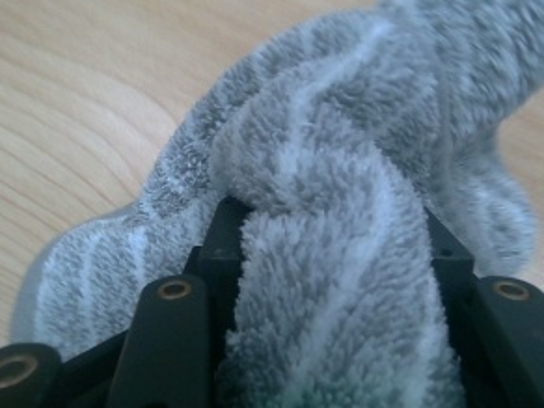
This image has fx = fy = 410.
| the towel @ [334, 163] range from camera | 8 cm. |
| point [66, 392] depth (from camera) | 6 cm. |
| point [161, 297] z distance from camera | 7 cm. |
